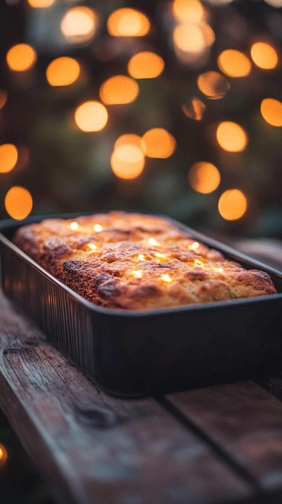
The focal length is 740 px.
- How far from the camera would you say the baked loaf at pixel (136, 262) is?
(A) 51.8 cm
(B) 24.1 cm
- (A)
